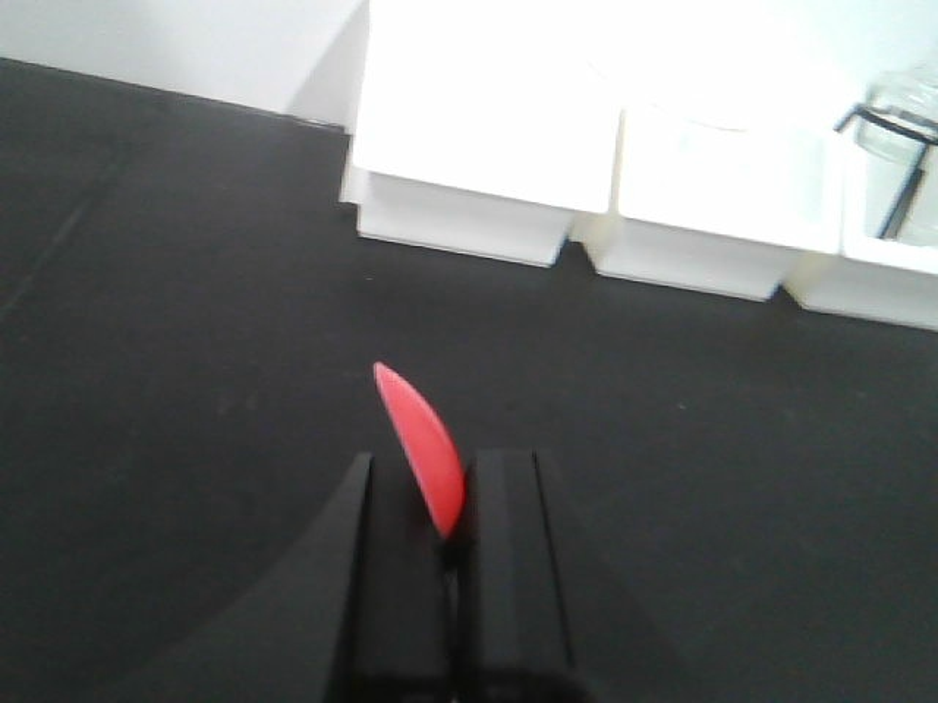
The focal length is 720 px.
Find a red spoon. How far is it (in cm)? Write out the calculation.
Pixel: (425, 438)
Edge pixels: (398, 373), (458, 518)
Size in pixels = sqrt((458 - 398)^2 + (518 - 373)^2) = 157 px
Real size: about 2.3 cm
Depth = focal length * real size / size in pixels = 720 * 2.3 / 157 = 10.5 cm
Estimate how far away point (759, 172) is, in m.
0.475
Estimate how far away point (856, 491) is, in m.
0.348
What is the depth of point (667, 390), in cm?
38.3
